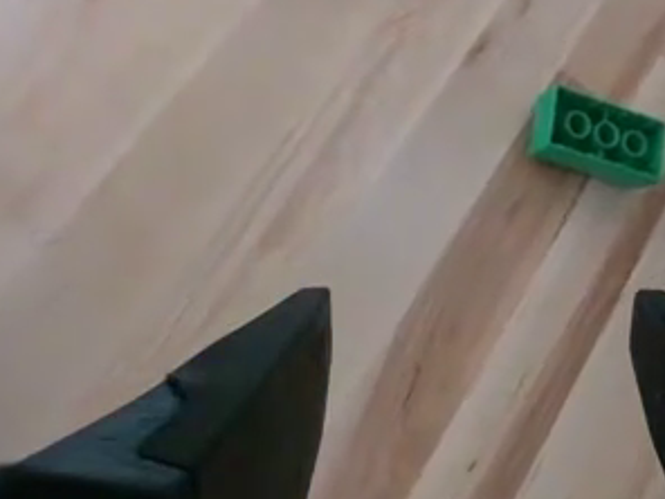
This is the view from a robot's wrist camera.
> Please report the distance between the lens and the surface at (618, 320). I need it in centimeters. Digits only.
35.0
> Please report the distance between the lens and the surface at (515, 21). I need it in centimeters. Digits only.
36.0
> Please report the distance between the lens and the surface at (216, 461). I need it in centimeters. Digits only.
6.5
> Please report the distance between the lens and the surface at (131, 1). I need it in centimeters. Digits only.
31.9
